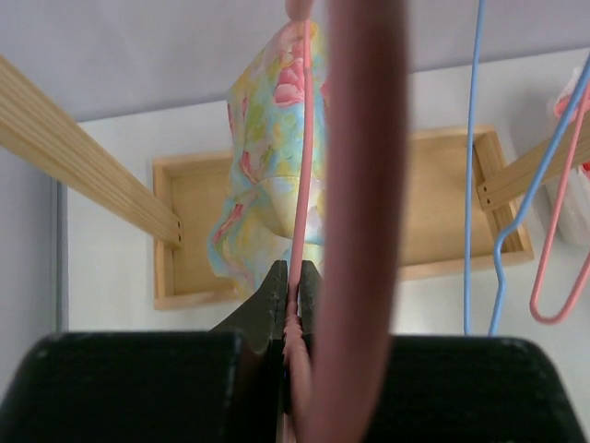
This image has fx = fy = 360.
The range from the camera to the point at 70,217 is 62.2cm.
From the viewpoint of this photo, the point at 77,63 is 54.2cm away.
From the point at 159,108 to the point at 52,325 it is 41.8cm.
